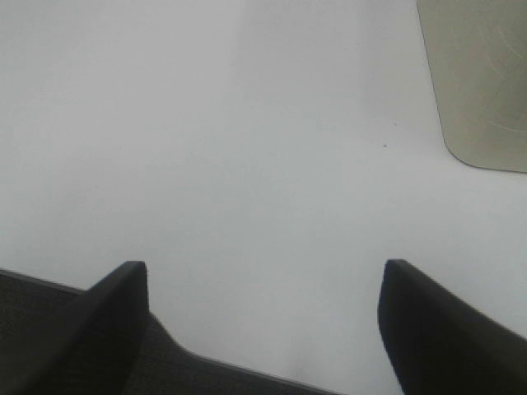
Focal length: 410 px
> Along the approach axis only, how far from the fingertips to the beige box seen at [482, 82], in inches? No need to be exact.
About 10 inches.
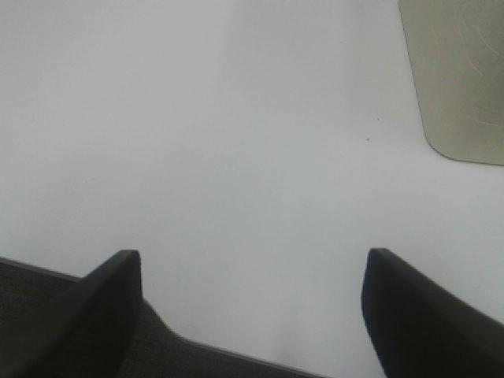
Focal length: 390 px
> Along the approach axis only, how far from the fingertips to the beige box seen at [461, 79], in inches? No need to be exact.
About 10 inches.
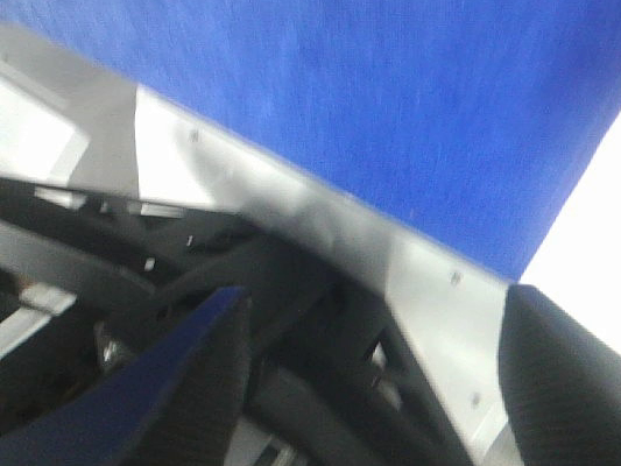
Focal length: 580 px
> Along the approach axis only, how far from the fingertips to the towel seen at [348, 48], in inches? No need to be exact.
About 4 inches.
